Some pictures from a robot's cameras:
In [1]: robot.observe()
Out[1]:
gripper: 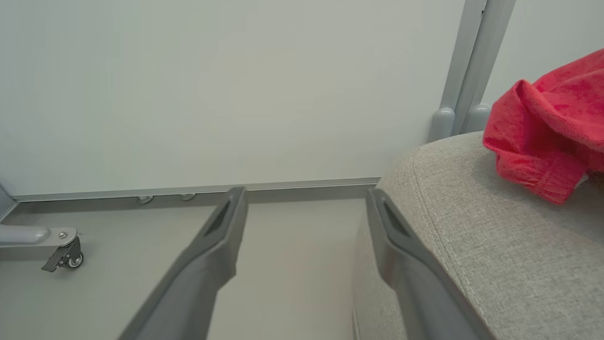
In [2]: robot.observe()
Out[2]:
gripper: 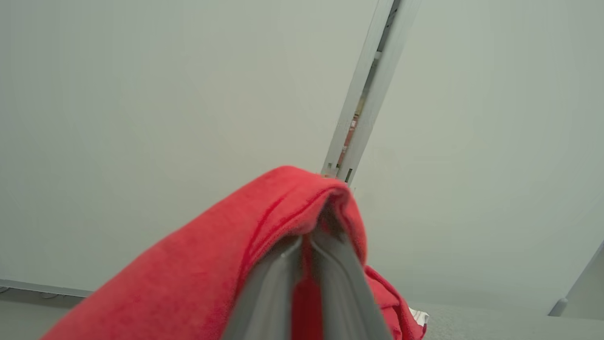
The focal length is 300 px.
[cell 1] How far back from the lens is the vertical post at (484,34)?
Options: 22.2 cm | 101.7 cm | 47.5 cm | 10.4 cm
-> 47.5 cm
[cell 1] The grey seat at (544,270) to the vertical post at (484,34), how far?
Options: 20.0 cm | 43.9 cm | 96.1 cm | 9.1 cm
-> 43.9 cm
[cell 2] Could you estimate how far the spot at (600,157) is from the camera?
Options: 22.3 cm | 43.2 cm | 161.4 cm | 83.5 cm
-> 83.5 cm
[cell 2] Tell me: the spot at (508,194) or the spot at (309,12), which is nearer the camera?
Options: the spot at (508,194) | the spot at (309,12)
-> the spot at (309,12)
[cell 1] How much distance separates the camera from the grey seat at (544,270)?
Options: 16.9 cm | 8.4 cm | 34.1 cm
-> 16.9 cm
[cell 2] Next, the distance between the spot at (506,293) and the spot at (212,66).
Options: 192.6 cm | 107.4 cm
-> 107.4 cm
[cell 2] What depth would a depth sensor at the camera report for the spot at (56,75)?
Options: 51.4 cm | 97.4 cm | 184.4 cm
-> 51.4 cm
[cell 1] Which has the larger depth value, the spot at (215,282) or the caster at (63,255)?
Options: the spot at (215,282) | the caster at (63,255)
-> the caster at (63,255)
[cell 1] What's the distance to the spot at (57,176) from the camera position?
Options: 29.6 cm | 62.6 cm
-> 62.6 cm
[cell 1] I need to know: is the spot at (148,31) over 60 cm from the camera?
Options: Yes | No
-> No
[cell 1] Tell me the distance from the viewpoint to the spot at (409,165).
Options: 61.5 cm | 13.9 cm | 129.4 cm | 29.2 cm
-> 29.2 cm
